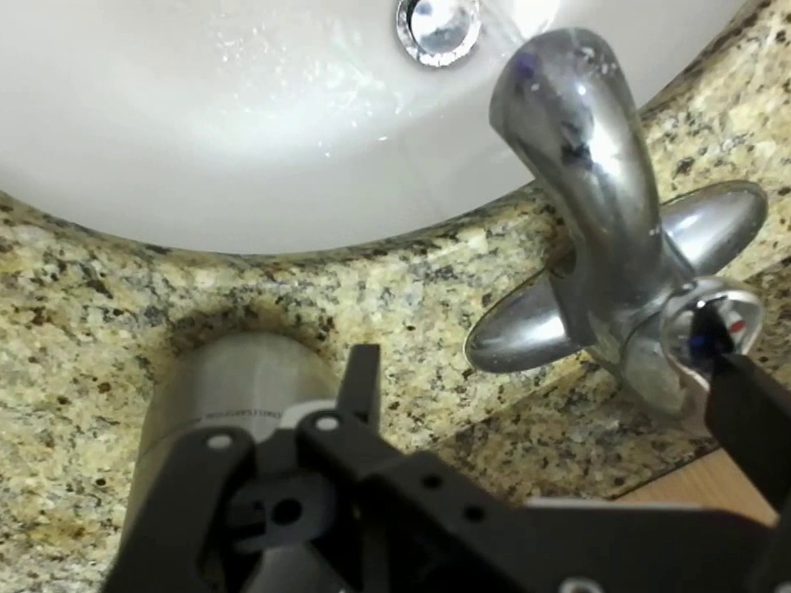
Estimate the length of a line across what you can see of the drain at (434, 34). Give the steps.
Actual size ≈ 3.3 cm
Opposite edges: (396, 34), (479, 34)
Apparent size = 479 − 396 = 83 px
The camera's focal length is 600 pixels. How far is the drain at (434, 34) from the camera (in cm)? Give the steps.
Depth = focal length × actual size / apparent size = 600 × 3.3 / 83 = 23.9 cm
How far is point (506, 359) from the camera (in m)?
0.301
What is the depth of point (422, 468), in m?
0.095
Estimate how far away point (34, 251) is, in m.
0.242
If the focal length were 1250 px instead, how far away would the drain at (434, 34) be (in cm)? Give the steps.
Depth = focal length × actual size / apparent size = 1250 × 3.3 / 83 = 49.7 cm
